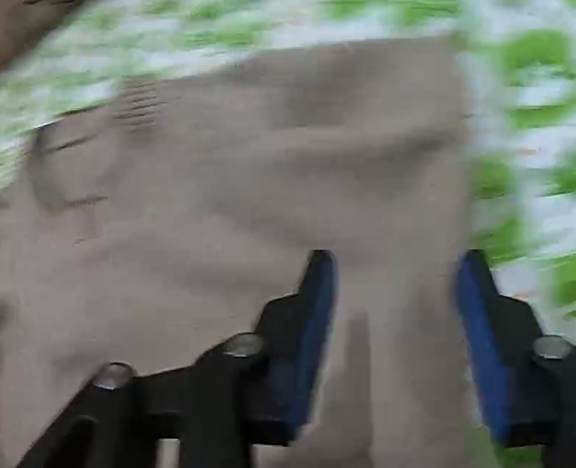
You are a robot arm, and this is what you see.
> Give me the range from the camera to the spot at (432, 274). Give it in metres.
The spot at (432, 274) sits about 0.136 metres away.
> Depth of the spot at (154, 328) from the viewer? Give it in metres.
Depth: 0.220 metres.
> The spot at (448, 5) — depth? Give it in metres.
Around 0.181 metres.
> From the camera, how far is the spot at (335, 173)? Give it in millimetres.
The camera is 171 millimetres from the spot at (335, 173).
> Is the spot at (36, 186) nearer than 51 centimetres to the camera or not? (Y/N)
Y
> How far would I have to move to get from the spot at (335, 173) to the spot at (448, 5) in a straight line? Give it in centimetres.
About 10.1 centimetres, straight-line.
